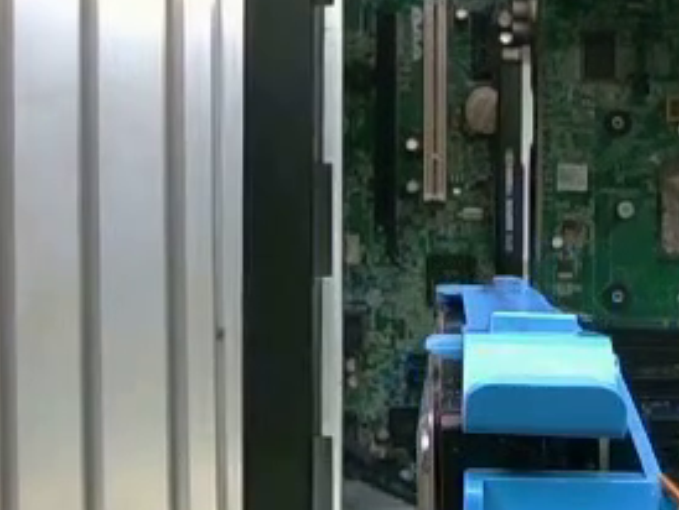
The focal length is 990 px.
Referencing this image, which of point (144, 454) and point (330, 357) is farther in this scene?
point (144, 454)

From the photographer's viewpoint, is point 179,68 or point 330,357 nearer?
point 330,357

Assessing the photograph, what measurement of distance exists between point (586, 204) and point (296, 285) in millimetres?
186

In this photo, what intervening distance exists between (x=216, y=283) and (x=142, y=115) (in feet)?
0.277

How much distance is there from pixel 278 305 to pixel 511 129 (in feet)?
0.406

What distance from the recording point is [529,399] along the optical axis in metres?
0.108

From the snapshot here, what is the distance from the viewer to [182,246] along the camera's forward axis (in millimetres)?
462

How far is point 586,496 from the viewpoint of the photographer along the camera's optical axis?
105 millimetres

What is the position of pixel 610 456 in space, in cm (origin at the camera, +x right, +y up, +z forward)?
(3.2, -2.3, 11.2)

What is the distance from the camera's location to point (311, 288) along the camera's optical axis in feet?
0.896

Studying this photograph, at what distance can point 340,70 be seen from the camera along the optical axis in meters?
0.274

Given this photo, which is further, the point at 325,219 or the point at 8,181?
the point at 8,181

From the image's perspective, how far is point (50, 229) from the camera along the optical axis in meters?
0.468

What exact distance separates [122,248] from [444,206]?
0.150 meters

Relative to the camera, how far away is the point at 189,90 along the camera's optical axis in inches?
17.99

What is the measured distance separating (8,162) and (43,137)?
2.0 centimetres

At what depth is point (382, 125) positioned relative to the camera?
422mm

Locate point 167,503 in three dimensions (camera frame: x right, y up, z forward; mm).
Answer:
(-77, -113, 463)

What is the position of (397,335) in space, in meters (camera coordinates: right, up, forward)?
(0.026, -0.034, 0.426)

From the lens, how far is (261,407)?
0.275 m
